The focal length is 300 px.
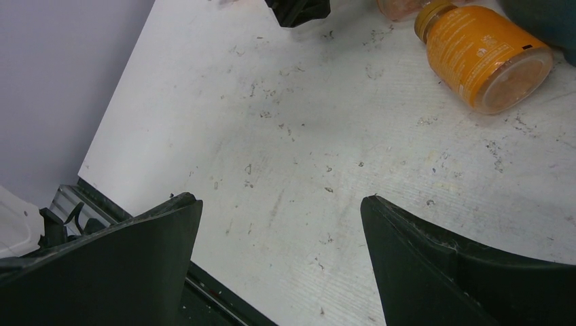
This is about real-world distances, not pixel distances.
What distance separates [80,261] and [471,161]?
0.960 ft

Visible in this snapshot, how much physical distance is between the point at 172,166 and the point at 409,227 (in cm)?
45.3

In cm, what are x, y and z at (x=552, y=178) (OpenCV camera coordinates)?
(21.2, 1.3, 23.1)

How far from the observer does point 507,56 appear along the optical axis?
0.212m

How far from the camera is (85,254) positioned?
0.228 feet

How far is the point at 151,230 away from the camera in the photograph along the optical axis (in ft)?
0.311

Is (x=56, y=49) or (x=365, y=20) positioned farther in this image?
(x=56, y=49)

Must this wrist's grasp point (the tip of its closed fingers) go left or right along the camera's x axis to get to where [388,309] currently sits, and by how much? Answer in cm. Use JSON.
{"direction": "right", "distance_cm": 4.2}

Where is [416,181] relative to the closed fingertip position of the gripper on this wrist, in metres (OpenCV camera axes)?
(0.129, 0.000, 0.135)

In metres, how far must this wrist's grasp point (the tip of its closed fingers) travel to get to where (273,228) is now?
0.213

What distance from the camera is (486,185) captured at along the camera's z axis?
253mm

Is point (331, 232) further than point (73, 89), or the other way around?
point (73, 89)

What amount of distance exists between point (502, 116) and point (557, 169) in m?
0.060

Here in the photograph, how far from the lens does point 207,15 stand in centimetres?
56.0

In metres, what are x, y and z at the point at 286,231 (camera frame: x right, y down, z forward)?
(0.001, 0.080, 0.342)

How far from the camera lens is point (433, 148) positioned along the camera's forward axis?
11.18 inches

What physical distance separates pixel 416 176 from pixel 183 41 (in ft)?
1.672

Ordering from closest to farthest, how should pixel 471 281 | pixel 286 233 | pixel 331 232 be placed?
pixel 471 281 → pixel 331 232 → pixel 286 233

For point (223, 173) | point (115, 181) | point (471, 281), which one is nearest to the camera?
point (471, 281)

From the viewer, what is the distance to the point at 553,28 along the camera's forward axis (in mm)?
218

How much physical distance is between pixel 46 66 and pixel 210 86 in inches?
15.25

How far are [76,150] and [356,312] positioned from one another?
70.6 cm

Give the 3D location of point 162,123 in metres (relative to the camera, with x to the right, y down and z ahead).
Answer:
(-0.225, -0.072, 0.537)

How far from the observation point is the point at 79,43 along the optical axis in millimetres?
634

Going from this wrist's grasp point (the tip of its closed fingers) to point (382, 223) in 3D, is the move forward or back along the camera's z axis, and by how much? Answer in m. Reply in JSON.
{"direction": "back", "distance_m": 0.031}

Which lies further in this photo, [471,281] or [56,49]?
[56,49]

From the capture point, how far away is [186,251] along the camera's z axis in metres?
0.129
